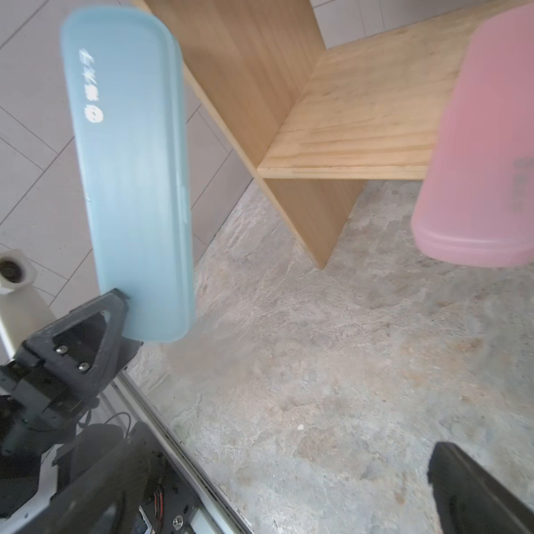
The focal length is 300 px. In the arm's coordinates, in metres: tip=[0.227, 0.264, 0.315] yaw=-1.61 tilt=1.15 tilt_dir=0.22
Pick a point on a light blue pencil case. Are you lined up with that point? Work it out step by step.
Light blue pencil case: at (136, 176)
Where the gripper would land, going straight down: (429, 495)
Gap right in the image ≈ -0.111 m
Gap up in the image ≈ 0.169 m
Image right, in the arm's axes = (cos(yaw), sin(yaw)) = (cos(-1.61), sin(-1.61)) = (-0.039, -0.999)
Image up, in the arm's axes = (-sin(yaw), cos(yaw)) = (0.999, -0.039)
Move = gap right × image right + gap up × image up = -0.111 × (-0.039, -0.999) + 0.169 × (0.999, -0.039) = (0.173, 0.104) m
Goal = tip + move = (0.227, 0.264) + (0.173, 0.104) = (0.400, 0.368) m
Distance to move = √(0.173² + 0.104²) = 0.202 m
Lined up (within 0.02 m)? 0.202 ≥ 0.02, so no
